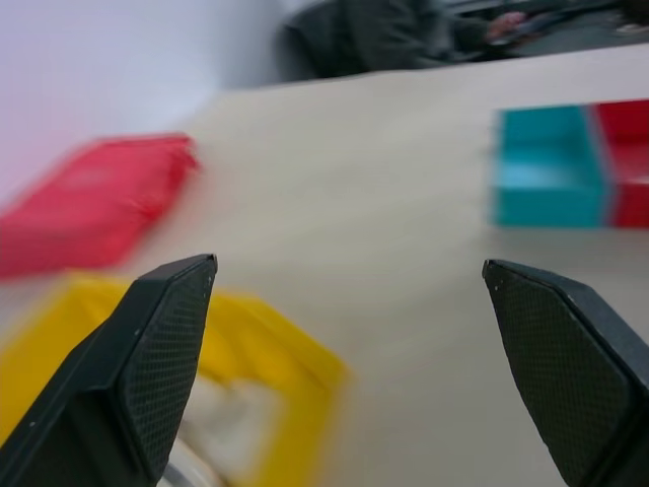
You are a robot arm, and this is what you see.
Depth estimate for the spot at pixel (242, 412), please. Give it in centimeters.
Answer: 26.1
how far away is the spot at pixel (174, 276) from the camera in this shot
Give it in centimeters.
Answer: 7.9
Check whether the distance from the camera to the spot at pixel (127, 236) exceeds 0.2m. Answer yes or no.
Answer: Yes
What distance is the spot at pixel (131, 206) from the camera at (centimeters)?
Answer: 49.8
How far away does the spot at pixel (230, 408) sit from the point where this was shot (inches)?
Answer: 10.4
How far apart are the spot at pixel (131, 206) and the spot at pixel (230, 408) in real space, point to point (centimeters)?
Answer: 33.7
